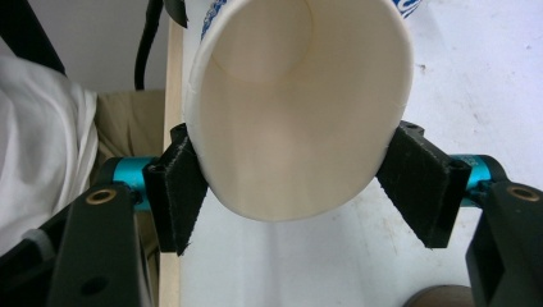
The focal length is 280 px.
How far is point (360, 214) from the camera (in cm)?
22.9
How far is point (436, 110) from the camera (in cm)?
28.4
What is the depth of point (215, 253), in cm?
20.6
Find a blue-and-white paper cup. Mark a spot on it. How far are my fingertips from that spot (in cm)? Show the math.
Where the fingertips would meet: at (293, 169), depth ≈ 11.2 cm
Blue-and-white paper cup: at (302, 70), depth ≈ 14.8 cm
Forward = object depth - fingertip depth = 14.8 - 11.2 = 3.6 cm
Right of the fingertips ≈ 0.8 cm
Down from the fingertips ≈ -5.0 cm
Total distance = √(forward² + right² + down²) = √(3.6² + 0.8² + (-5.0)²) = 6.2 cm
